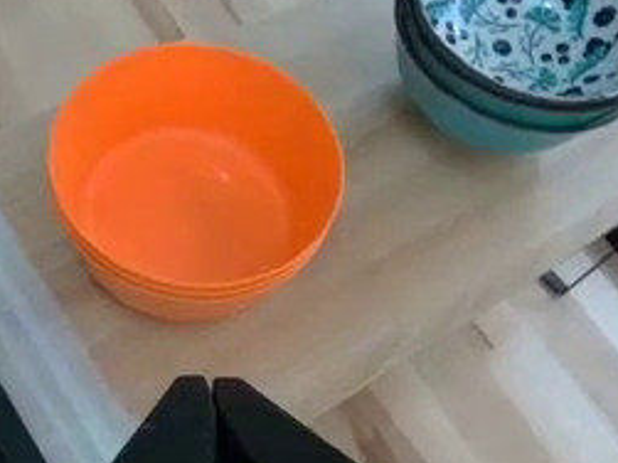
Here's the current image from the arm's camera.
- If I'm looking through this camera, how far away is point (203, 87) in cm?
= 36.1
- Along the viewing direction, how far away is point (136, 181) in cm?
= 36.2
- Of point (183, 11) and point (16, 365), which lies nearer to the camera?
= point (16, 365)
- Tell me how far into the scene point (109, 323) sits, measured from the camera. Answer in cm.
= 33.9
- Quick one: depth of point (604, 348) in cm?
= 57.3
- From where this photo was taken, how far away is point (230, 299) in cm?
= 31.0
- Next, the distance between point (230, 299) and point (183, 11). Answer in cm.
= 40.0
